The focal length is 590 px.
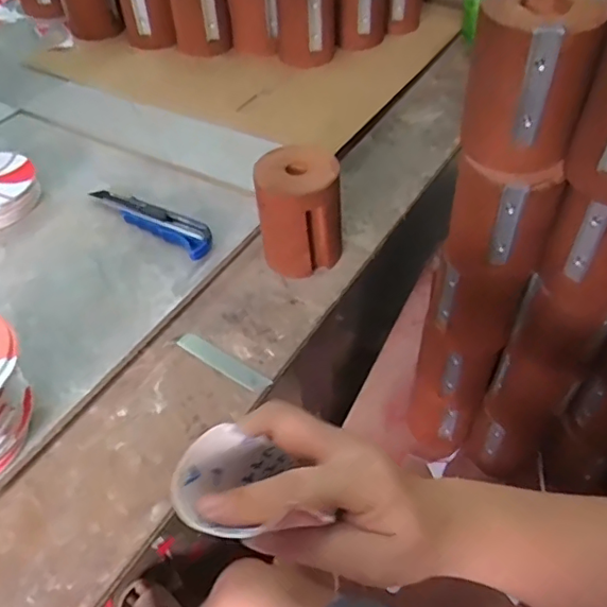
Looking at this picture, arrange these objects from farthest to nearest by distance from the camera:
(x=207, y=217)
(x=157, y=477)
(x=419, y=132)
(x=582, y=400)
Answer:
1. (x=419, y=132)
2. (x=207, y=217)
3. (x=582, y=400)
4. (x=157, y=477)

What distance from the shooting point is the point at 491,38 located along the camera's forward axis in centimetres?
37.5

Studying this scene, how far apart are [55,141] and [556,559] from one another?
70.6 centimetres

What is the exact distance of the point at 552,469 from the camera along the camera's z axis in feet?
2.142

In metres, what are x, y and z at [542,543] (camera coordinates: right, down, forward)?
(0.119, 0.120, 0.283)

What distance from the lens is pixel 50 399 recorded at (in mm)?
481

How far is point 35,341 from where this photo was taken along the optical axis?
0.522 m

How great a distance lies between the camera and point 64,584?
1.318 ft

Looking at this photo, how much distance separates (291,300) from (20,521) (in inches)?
11.25

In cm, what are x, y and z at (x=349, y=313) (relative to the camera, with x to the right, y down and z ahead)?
(10.9, 2.5, 138.1)

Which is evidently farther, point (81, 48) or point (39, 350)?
point (81, 48)

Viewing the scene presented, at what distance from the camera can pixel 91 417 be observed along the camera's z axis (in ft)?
1.611

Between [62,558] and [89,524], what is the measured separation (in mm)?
28

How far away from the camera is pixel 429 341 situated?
1.910 ft

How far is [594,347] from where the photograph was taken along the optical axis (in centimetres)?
50.1

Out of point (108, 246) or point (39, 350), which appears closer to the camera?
point (39, 350)

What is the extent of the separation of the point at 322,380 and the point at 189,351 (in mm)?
565

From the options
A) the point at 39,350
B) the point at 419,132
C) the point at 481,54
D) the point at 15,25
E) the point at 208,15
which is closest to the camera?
the point at 481,54

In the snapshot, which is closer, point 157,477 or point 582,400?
point 157,477

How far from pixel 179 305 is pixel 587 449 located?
44.9cm

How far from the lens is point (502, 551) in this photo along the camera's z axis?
0.913ft

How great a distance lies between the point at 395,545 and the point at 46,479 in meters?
0.321

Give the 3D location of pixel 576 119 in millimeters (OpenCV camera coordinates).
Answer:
(181, -121, 389)
